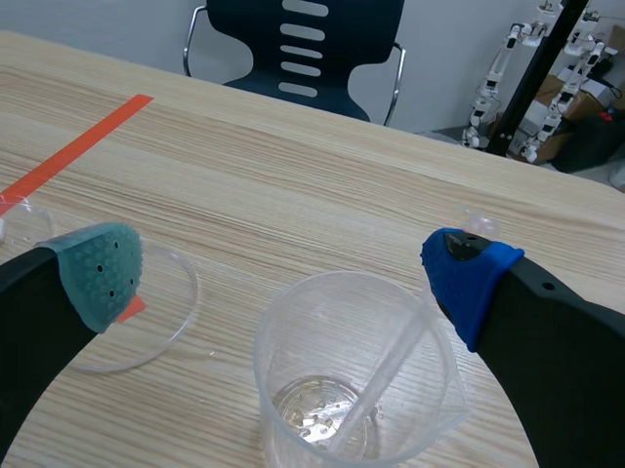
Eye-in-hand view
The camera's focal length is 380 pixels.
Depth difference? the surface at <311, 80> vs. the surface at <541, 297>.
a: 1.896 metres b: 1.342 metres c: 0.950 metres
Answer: c
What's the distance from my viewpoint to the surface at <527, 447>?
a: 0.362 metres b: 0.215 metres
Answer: b
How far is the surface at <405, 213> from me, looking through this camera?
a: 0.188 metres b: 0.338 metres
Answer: b
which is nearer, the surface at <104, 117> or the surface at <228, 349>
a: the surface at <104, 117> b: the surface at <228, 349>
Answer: b
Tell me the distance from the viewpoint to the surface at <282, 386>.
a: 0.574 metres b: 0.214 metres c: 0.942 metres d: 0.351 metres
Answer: b
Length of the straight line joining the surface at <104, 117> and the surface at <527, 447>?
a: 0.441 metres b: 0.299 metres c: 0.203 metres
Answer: a
